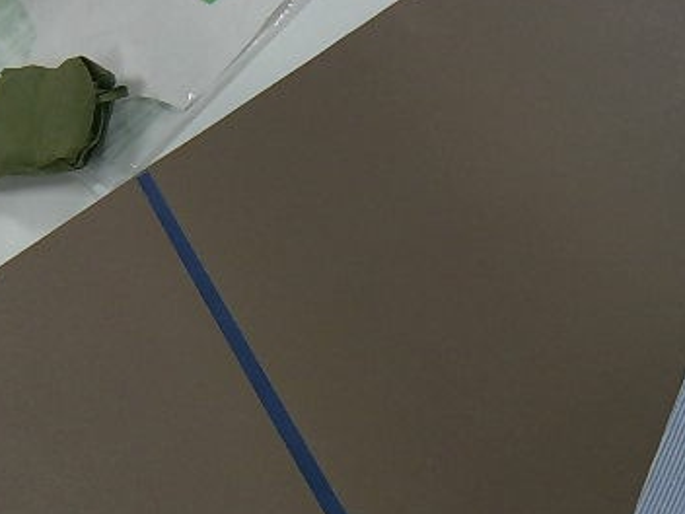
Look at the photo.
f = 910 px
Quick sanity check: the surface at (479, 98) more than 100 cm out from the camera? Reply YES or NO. NO.
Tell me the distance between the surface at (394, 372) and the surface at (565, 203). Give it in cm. 14.3 cm.
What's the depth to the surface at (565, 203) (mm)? 529 mm.
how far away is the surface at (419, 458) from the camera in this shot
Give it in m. 0.484 m.
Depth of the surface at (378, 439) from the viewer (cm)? 49.7 cm.
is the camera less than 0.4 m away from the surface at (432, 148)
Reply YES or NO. NO.
